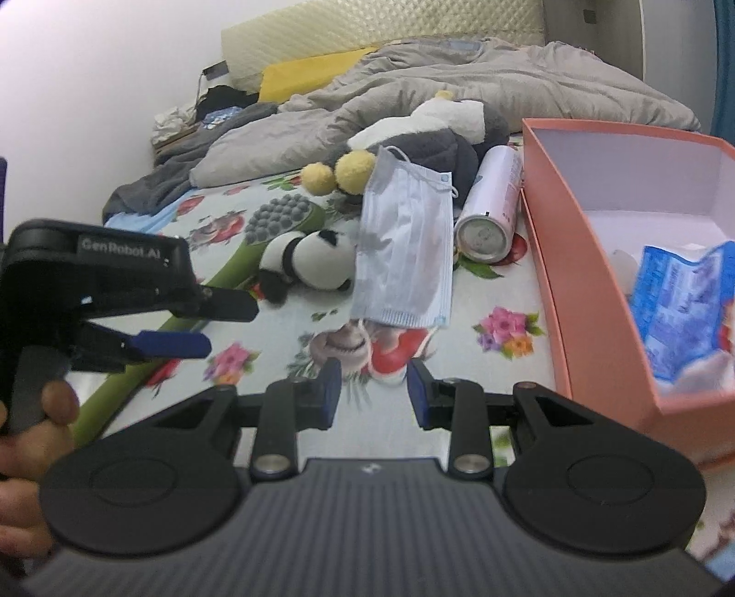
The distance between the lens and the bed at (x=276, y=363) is 0.288 m.
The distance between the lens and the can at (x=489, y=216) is 0.301 m.
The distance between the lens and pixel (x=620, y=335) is 0.111 m.
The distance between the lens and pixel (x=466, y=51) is 0.865 m.
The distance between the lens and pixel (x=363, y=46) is 1.507 m.
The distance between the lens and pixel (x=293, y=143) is 0.628 m.
